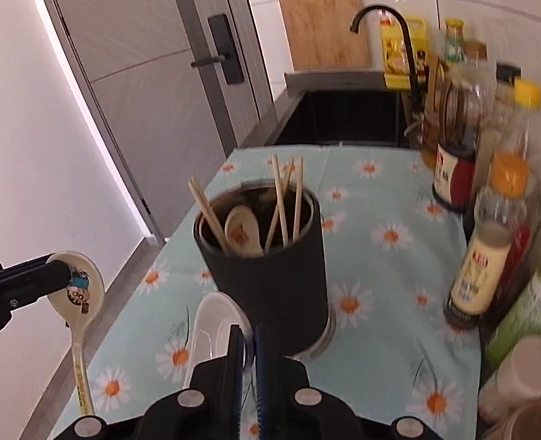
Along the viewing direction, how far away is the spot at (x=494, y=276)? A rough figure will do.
The depth is 25 cm.
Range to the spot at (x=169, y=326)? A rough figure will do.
I'd say 39 cm.
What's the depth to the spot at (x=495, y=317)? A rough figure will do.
Its depth is about 28 cm.
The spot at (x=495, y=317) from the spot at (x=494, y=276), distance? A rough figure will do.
roughly 7 cm
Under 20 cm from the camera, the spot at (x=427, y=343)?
no
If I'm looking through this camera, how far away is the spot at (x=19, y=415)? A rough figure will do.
It's roughly 102 cm from the lens.
